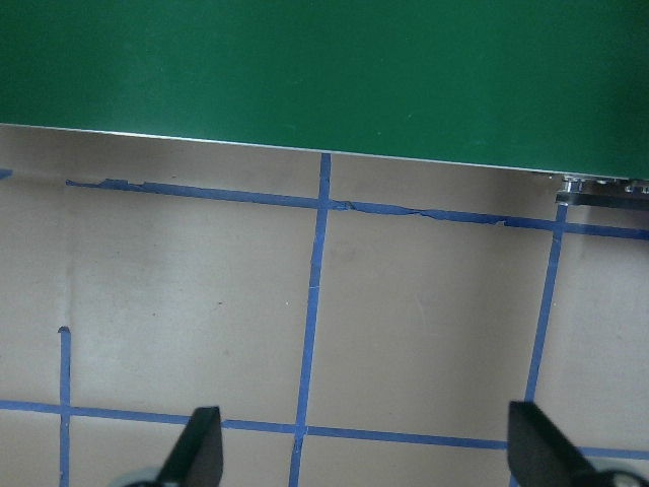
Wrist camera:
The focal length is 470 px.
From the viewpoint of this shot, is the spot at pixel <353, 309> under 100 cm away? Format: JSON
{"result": true}
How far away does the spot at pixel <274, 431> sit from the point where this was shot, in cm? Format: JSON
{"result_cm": 50.3}
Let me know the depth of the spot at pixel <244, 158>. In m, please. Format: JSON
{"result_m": 0.458}
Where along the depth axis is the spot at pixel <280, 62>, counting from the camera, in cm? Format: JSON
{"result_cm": 37.5}
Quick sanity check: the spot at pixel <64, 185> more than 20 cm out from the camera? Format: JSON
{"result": true}
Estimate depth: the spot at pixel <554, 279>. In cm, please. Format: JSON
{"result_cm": 48.4}
